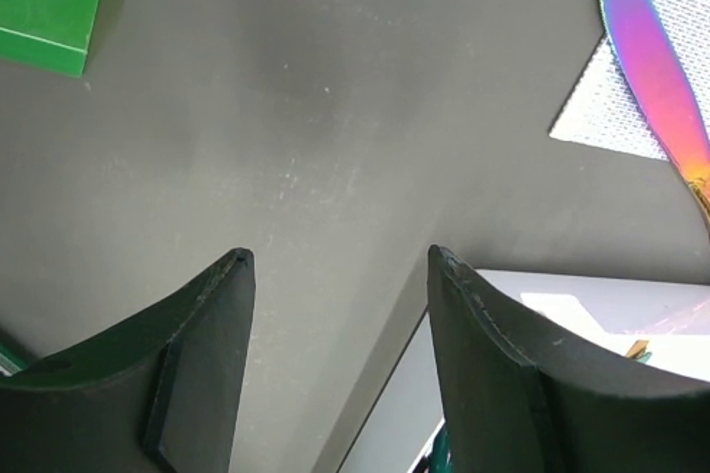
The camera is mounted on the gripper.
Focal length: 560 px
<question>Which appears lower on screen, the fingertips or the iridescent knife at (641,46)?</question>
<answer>the fingertips</answer>
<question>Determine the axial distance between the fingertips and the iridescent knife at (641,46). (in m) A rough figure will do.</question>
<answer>~0.08 meters</answer>
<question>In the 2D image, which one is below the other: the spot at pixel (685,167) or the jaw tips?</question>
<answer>the jaw tips</answer>
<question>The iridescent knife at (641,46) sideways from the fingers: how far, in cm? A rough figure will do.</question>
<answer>10 centimeters right</answer>
